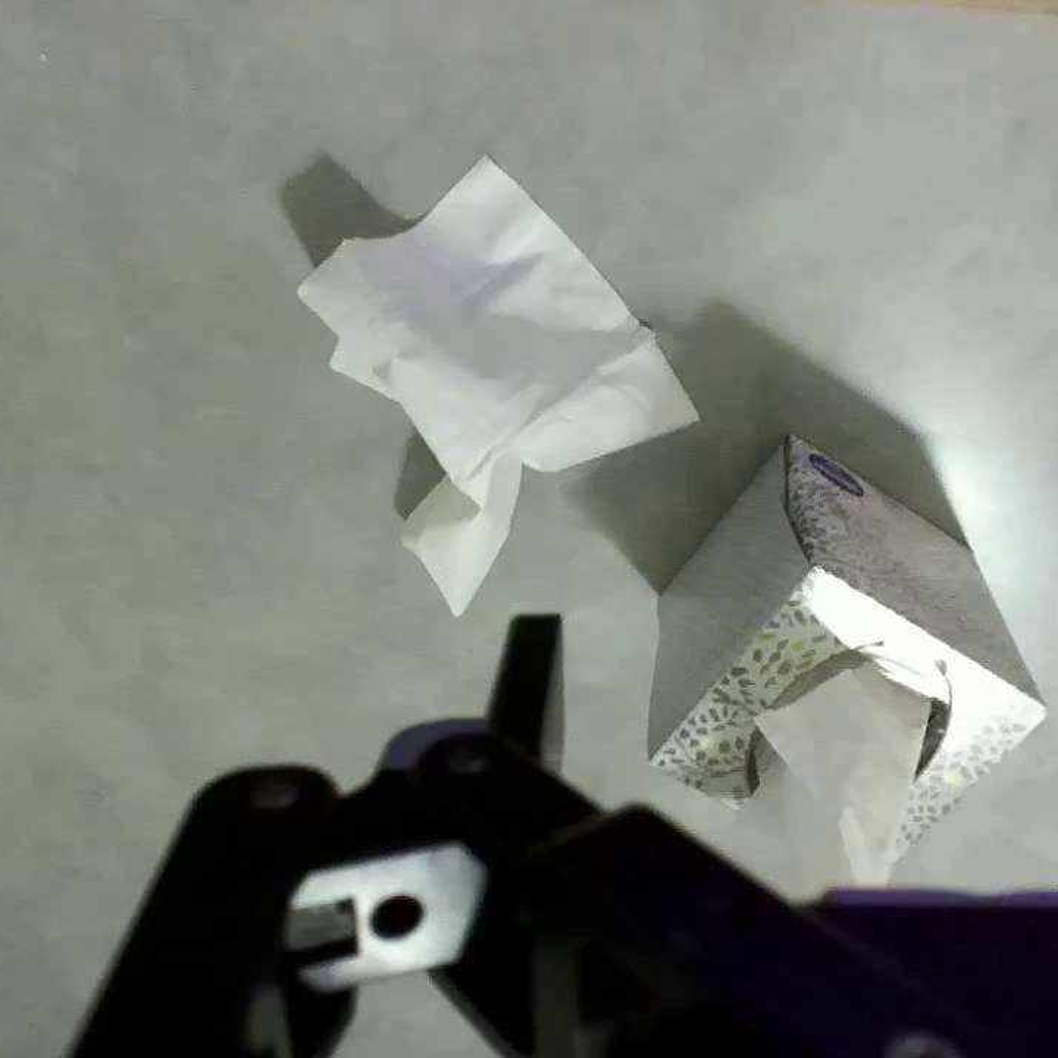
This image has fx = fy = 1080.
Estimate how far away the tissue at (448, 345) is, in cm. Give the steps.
True size ≈ 12.2 cm
Edge pixels: (362, 239), (551, 470)
Apparent size = √((551 − 362)² + (470 − 239)²) = 298 px
Distance = focal length × true size ÷ apparent size = 1080 × 12.2 ÷ 298 = 44.2 cm
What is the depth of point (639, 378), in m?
0.478
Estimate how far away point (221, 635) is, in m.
0.574
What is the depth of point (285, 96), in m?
0.449
